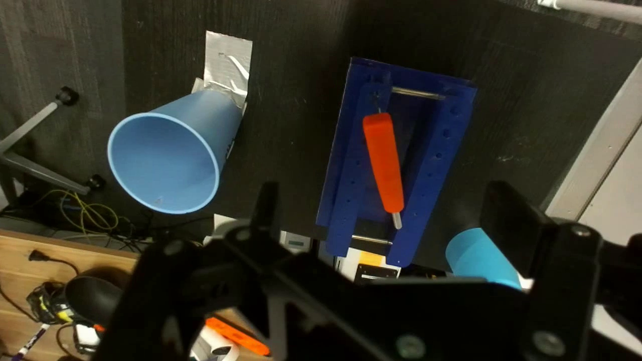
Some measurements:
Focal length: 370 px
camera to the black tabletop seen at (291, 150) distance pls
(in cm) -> 42.8 centimetres
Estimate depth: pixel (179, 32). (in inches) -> 15.2 inches
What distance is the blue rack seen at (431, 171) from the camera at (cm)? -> 32.3 centimetres
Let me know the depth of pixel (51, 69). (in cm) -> 133.3 centimetres
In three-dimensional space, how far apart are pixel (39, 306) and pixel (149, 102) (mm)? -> 709 millimetres
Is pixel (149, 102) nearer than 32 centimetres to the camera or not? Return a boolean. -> false
